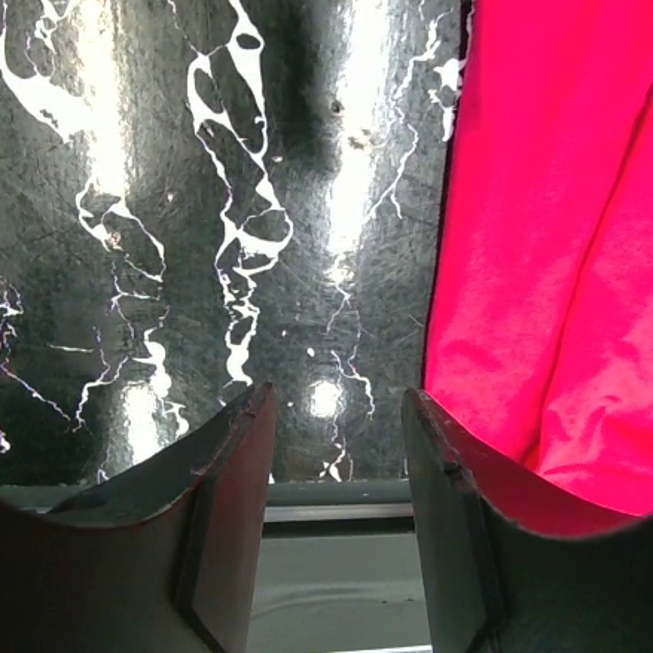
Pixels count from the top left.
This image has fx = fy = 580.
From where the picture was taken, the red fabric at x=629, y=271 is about 23.3cm away.
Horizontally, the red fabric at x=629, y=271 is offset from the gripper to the right.
